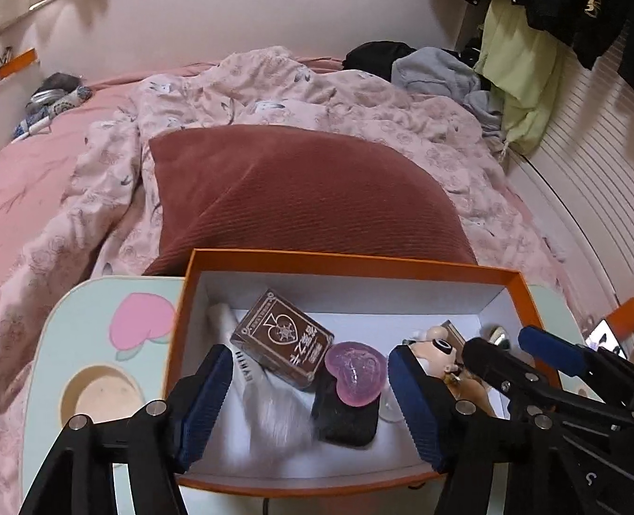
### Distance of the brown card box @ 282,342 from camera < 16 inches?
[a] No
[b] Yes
[b] Yes

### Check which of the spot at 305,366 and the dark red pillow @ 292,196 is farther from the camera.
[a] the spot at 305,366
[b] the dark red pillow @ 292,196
[b] the dark red pillow @ 292,196

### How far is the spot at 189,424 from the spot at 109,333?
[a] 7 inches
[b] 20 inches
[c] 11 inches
[a] 7 inches

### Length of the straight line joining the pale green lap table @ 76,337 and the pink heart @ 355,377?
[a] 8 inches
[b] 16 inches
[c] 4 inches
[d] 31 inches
[a] 8 inches

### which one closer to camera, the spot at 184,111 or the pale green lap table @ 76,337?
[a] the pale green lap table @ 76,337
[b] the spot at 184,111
[a] the pale green lap table @ 76,337

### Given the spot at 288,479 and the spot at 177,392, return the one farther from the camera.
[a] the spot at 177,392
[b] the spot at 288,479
[b] the spot at 288,479

